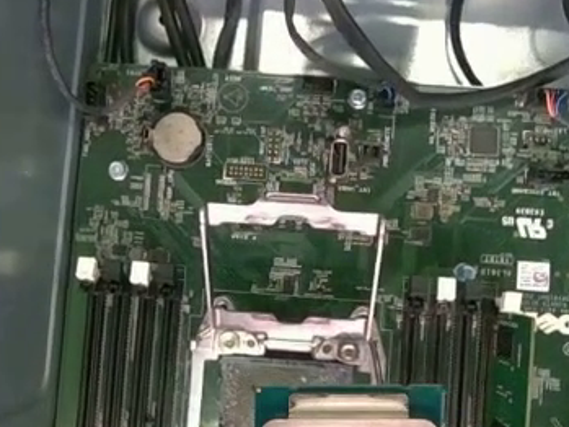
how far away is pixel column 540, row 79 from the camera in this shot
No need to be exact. 247mm
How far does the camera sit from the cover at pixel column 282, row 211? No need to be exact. 250mm
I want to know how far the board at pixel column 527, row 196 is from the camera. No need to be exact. 254mm
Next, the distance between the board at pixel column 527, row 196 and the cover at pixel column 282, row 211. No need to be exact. 98mm
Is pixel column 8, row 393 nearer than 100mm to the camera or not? nope
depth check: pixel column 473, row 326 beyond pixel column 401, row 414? yep
